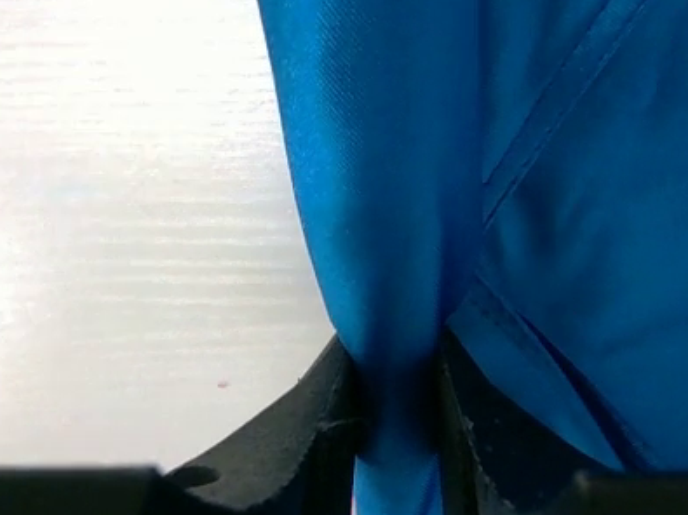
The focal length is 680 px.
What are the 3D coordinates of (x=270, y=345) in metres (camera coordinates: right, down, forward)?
(-0.017, 0.020, 0.160)

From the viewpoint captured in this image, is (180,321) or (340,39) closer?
(340,39)

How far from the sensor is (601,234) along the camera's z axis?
0.417 feet

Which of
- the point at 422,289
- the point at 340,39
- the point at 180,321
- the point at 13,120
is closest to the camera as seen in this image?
the point at 340,39

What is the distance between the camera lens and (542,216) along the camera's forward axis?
12.5 centimetres

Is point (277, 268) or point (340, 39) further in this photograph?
point (277, 268)

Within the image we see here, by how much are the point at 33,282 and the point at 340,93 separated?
95 mm

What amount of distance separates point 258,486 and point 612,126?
3.89 inches

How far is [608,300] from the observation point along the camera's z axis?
0.443ft

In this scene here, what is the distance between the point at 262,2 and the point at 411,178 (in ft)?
0.111

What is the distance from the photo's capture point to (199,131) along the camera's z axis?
0.434 ft

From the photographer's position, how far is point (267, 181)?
13.7cm

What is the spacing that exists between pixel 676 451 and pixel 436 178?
0.342 feet

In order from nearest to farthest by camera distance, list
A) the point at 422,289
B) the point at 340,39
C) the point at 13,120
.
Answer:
1. the point at 340,39
2. the point at 422,289
3. the point at 13,120

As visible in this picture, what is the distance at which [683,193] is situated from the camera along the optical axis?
0.403 feet

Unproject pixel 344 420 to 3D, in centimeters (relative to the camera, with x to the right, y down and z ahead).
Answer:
(0.0, 2.1, 9.1)

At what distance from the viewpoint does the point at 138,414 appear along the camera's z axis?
17.7cm

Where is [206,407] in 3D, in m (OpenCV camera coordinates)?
(-0.034, 0.037, 0.173)

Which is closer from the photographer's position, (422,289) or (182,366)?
(422,289)

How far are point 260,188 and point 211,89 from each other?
0.071 feet

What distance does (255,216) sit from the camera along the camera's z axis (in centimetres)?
14.1

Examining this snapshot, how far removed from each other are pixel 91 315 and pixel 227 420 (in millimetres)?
42

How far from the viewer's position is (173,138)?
134 mm
